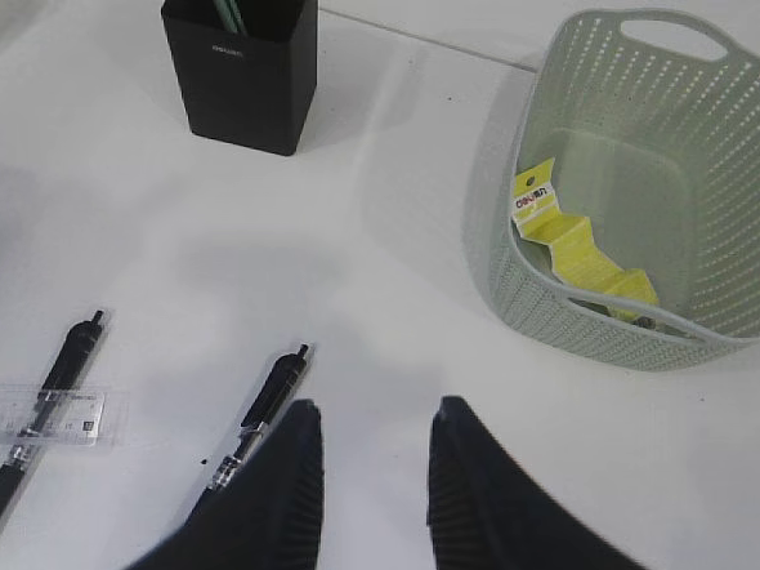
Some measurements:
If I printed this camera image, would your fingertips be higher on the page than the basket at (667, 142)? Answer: No.
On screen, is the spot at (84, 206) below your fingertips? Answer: No.
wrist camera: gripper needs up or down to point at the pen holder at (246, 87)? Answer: Up.
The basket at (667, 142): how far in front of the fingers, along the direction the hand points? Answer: 35.2 cm.
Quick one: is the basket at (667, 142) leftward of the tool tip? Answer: No.
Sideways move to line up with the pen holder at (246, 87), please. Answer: 7.1 cm left.
